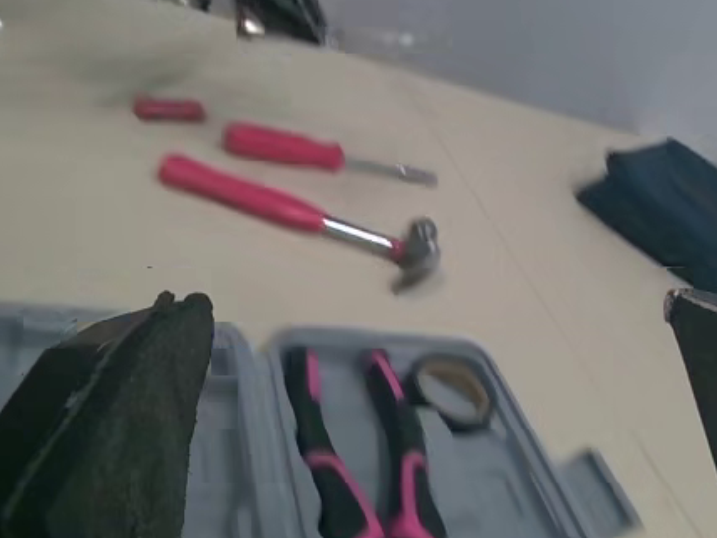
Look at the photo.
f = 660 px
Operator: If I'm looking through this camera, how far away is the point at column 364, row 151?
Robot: 21.3 inches
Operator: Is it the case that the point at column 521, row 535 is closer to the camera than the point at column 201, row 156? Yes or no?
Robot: Yes
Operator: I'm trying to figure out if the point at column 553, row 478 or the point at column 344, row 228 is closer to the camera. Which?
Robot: The point at column 553, row 478
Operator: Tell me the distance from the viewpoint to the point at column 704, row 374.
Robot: 3.5 inches
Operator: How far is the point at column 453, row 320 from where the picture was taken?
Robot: 15.4 inches
